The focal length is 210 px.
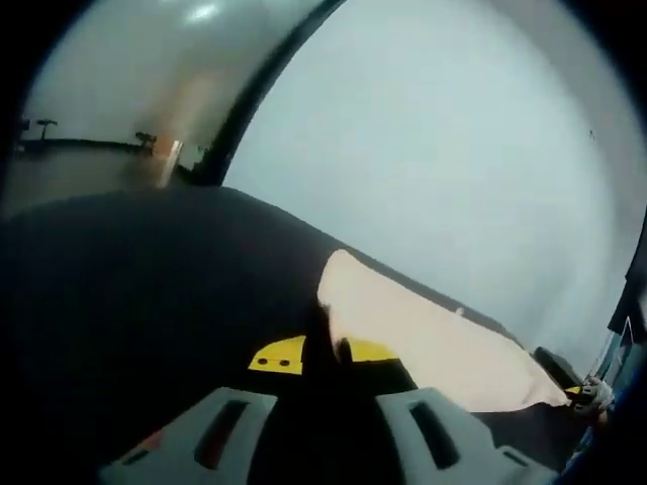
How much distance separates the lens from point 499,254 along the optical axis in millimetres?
612

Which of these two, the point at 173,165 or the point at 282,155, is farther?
the point at 282,155

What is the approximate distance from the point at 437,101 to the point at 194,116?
0.693m

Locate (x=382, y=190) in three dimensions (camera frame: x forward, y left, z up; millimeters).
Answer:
(584, -152, 147)

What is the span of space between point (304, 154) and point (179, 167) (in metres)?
0.349

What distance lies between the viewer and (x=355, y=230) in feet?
2.019

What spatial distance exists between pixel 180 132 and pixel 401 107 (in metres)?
0.603

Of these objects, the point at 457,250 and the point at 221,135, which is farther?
the point at 457,250

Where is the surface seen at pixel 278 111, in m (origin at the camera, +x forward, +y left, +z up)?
(0.536, 0.150, 0.385)

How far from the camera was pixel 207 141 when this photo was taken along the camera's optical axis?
0.480 meters

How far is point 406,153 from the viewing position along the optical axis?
555 mm

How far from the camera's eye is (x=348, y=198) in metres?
0.594

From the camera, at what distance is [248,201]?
50.6 cm

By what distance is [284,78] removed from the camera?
50.7cm

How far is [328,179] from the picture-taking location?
22.97 inches

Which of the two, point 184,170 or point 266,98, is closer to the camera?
point 184,170

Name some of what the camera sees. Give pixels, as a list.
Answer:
- black table (142, 293)
- peach towel (435, 338)

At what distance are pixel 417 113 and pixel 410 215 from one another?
320 millimetres
